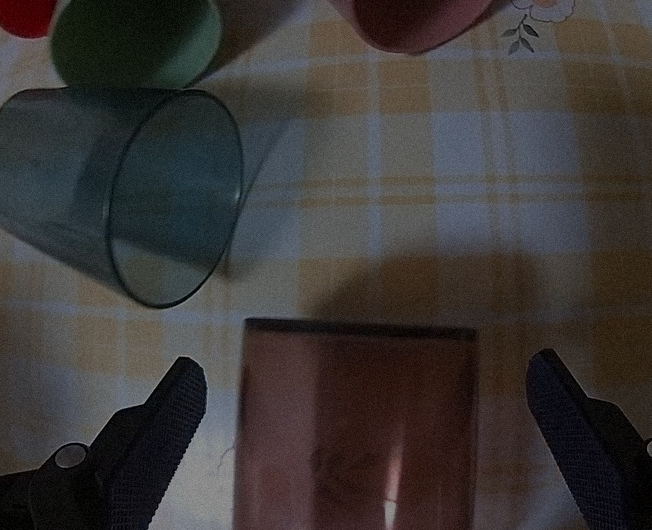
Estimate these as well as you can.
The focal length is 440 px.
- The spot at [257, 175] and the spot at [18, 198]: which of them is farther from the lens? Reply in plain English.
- The spot at [257, 175], I'd say.
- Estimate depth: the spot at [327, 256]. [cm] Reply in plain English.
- Looks like 15.7 centimetres.
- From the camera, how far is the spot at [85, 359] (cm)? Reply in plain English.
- The depth is 17.5 centimetres.
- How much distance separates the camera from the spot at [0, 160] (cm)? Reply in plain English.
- That's 12.4 centimetres.
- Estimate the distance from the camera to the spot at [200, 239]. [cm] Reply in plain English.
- About 15.4 centimetres.
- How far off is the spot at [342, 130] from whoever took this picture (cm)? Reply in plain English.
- About 16.3 centimetres from the camera.
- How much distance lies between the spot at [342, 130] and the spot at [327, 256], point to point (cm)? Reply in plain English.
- Roughly 4.8 centimetres.
